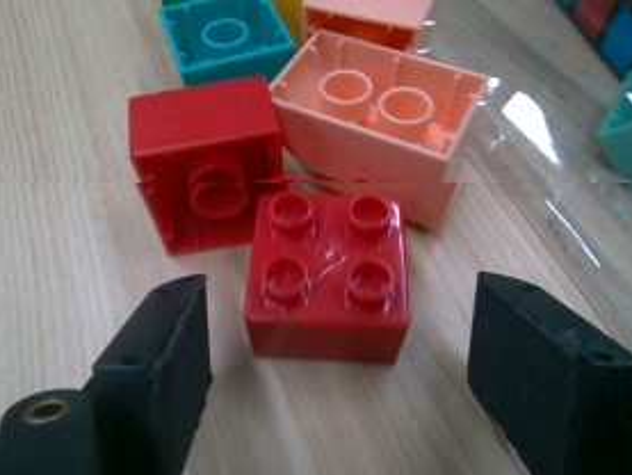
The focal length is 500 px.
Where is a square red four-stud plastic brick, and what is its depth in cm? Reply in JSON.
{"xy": [329, 277], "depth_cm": 9.7}
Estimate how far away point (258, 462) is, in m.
0.097
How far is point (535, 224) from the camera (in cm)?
12.4
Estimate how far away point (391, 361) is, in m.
0.106
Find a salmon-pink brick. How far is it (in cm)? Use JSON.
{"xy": [379, 101], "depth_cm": 11.6}
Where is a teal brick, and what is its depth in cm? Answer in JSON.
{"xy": [227, 37], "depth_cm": 13.8}
